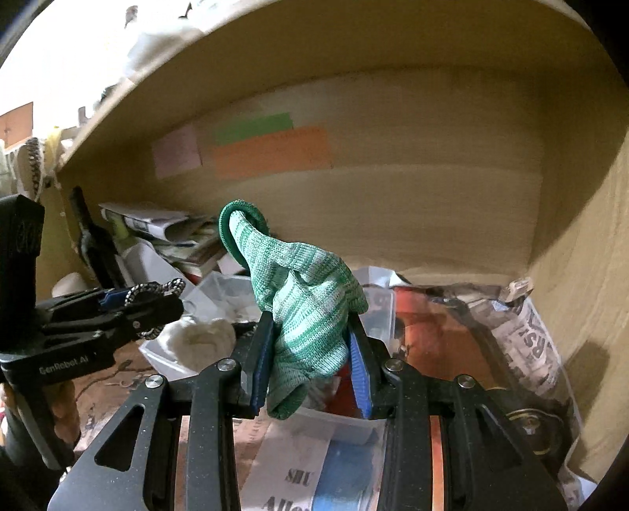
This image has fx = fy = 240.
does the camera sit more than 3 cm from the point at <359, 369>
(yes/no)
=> yes
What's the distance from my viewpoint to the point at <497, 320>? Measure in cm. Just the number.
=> 26.9
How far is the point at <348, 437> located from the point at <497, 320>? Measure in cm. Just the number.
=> 27.0
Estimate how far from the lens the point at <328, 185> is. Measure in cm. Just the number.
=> 33.4
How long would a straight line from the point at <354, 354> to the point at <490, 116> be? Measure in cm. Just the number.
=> 32.2
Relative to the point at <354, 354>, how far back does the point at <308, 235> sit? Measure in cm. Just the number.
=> 29.5
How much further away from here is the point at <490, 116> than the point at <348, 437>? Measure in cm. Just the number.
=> 2.8
